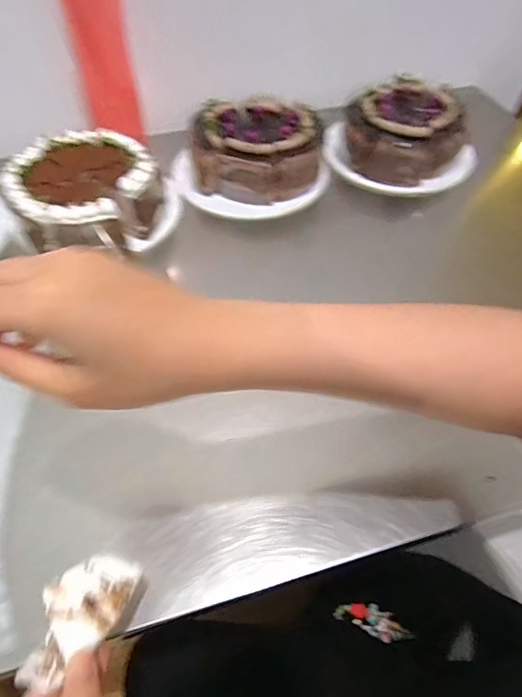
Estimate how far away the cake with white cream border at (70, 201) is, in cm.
54.2
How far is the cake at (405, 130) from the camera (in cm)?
61.9
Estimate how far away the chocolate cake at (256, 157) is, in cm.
59.5
